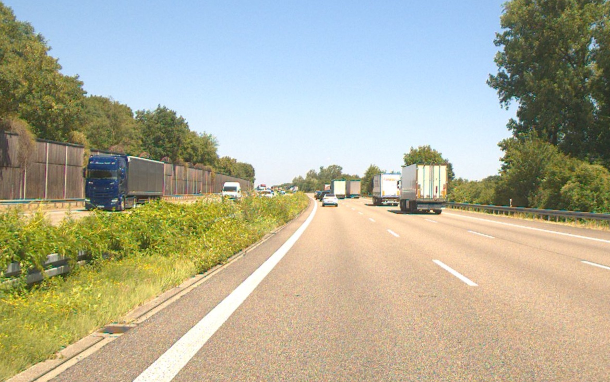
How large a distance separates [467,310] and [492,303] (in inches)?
32.8

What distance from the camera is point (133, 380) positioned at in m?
7.18

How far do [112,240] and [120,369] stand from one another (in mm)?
6891

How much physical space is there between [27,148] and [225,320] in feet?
191

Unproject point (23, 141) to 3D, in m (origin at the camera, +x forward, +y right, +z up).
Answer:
(65.12, -21.03, 3.56)

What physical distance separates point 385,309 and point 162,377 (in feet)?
15.9

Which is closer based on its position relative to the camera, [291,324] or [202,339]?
[202,339]

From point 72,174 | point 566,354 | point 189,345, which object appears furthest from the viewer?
point 72,174

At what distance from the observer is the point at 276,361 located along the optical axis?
8.04m

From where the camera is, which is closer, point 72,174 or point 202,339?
point 202,339

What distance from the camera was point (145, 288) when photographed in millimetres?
12450

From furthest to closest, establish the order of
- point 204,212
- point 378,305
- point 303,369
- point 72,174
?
point 72,174, point 204,212, point 378,305, point 303,369

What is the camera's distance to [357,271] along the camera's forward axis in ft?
57.6

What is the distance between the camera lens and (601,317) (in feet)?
35.4

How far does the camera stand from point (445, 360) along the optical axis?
8.11 metres

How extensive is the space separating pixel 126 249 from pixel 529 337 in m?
7.86

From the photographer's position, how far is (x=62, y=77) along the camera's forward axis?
260 ft

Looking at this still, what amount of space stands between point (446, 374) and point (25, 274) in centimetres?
542

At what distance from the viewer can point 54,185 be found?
246 ft

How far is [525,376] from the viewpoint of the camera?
727 centimetres

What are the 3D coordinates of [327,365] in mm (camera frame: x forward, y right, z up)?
(7838, 212, -1538)

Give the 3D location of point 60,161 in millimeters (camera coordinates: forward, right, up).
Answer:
(76139, -21451, 2461)

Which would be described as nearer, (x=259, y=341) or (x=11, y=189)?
(x=259, y=341)
